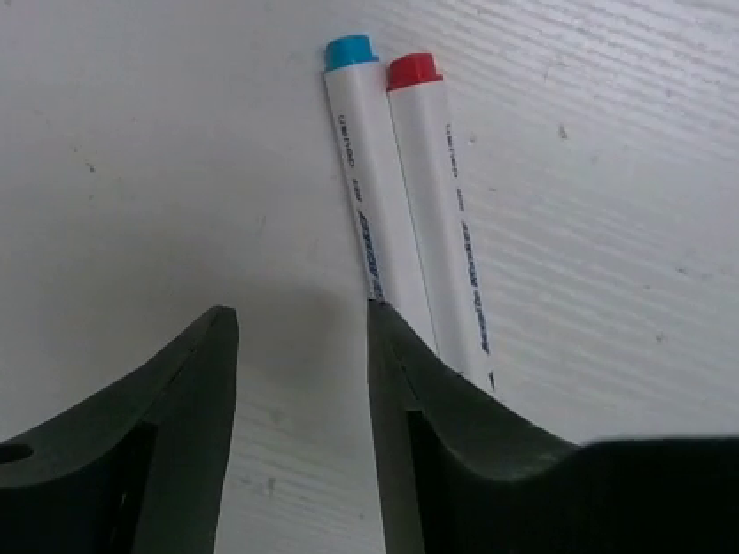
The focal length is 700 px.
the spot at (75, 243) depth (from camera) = 16.8 centimetres.
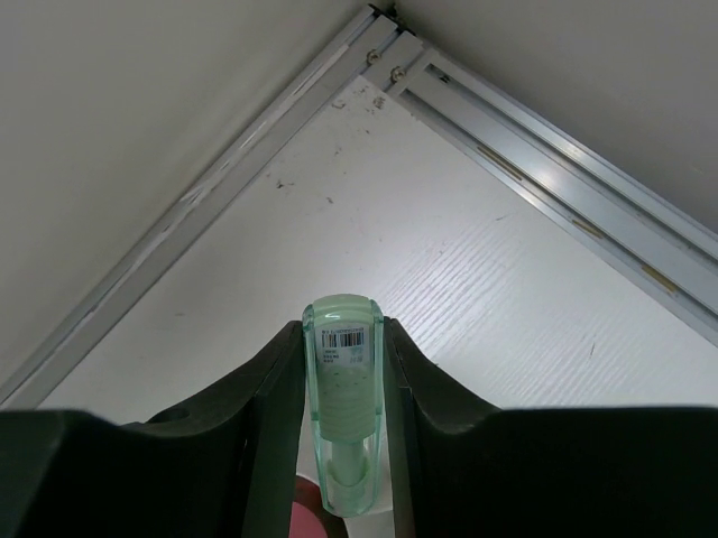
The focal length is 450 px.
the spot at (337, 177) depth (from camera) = 34.7 centimetres.
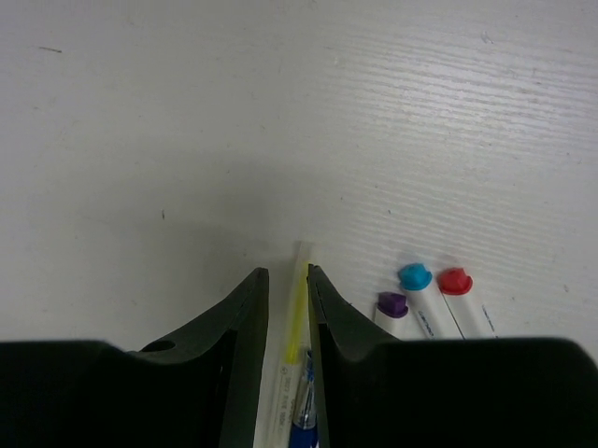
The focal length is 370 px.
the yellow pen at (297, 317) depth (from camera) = 16.2 centimetres.
